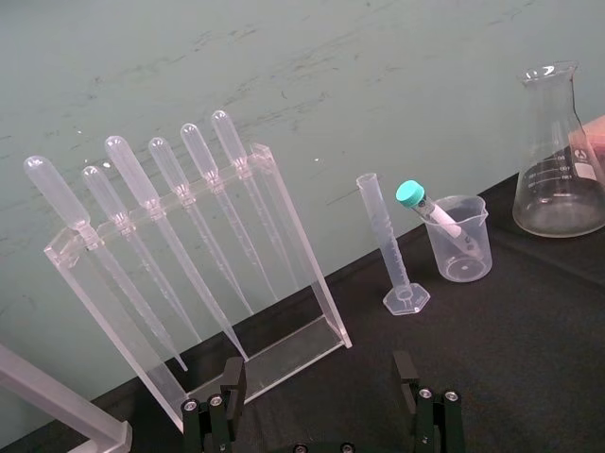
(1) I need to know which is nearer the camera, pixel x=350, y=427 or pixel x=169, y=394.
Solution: It's pixel x=350, y=427.
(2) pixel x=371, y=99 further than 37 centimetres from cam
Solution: yes
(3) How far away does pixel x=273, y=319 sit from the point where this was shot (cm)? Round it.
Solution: It's about 38 centimetres away.
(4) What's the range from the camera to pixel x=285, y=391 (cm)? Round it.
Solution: Its depth is about 30 centimetres.
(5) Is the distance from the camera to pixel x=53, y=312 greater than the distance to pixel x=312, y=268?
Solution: yes
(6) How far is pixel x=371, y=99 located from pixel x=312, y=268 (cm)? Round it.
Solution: 43 centimetres
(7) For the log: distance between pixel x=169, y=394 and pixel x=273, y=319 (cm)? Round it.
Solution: I get 12 centimetres.
